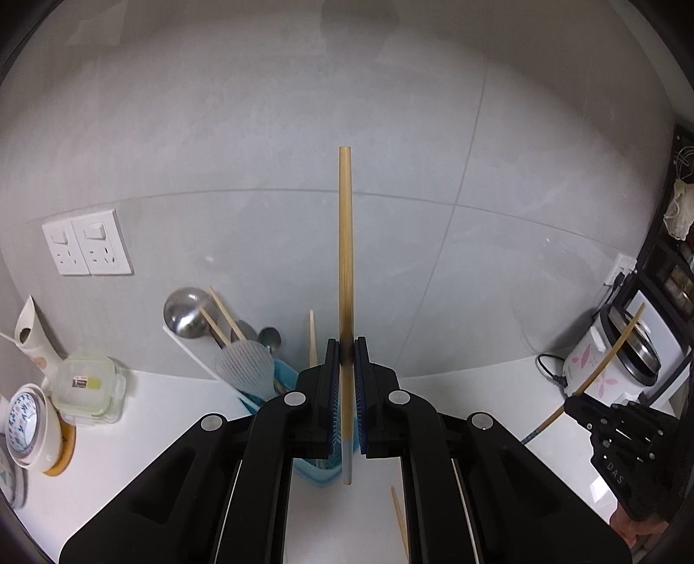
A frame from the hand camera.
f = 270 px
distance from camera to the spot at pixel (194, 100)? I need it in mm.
169 mm.

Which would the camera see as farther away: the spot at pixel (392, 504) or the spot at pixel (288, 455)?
The spot at pixel (392, 504).

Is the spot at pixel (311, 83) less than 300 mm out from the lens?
Yes.

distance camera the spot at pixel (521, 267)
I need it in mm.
341 mm.

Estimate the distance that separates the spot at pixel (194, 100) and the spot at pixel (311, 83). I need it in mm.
107 mm.

